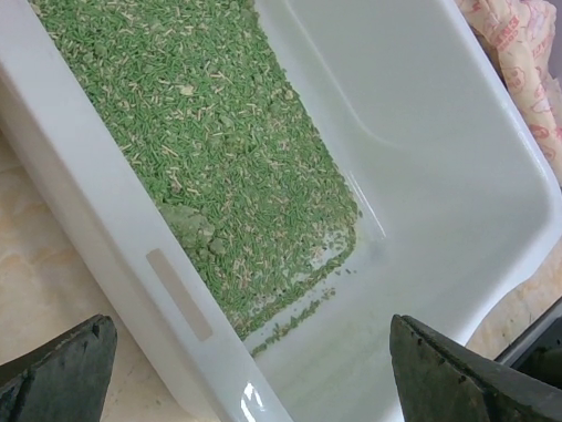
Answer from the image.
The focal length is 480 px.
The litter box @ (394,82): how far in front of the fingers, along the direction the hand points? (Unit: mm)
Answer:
282
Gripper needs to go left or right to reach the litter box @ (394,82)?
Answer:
right
